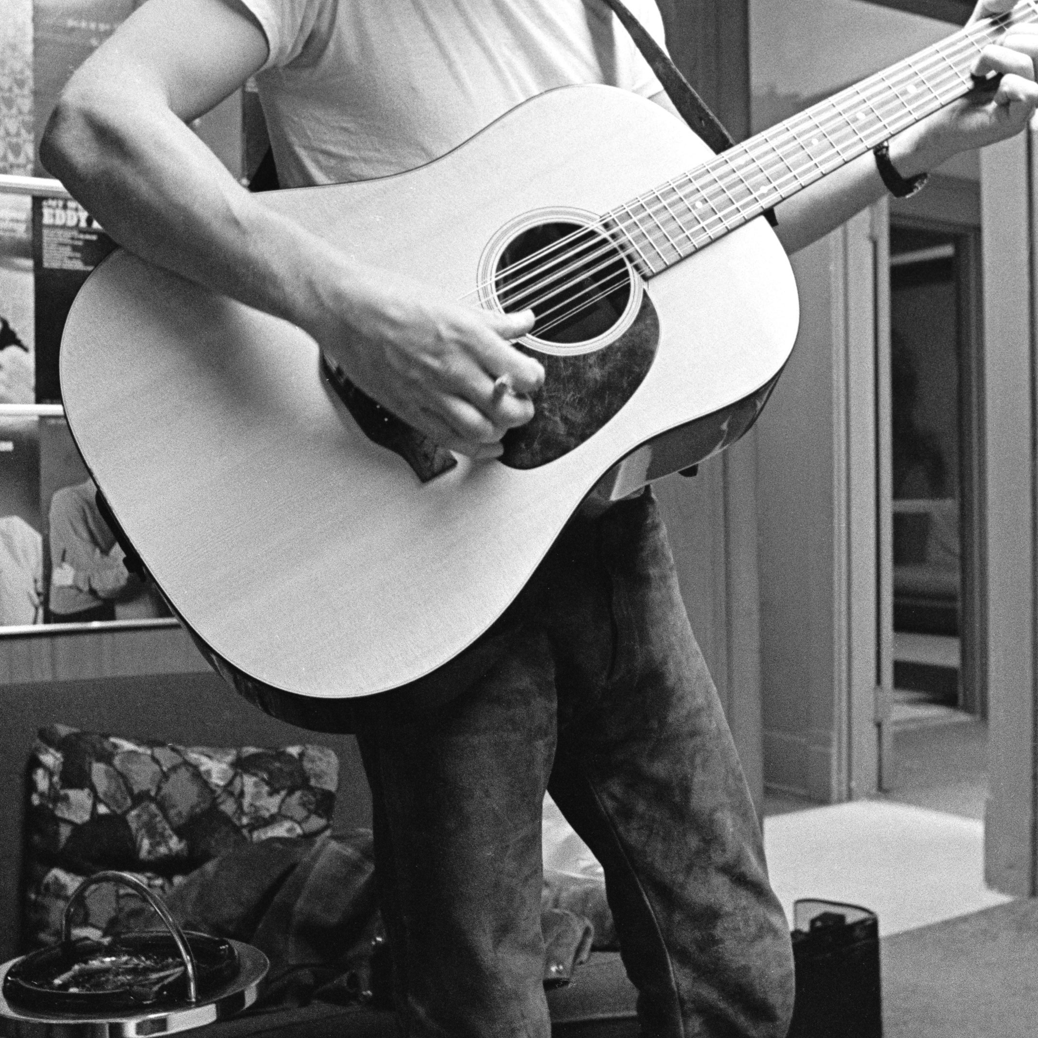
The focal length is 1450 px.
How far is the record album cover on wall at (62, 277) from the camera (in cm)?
163.9
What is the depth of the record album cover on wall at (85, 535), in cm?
166.2
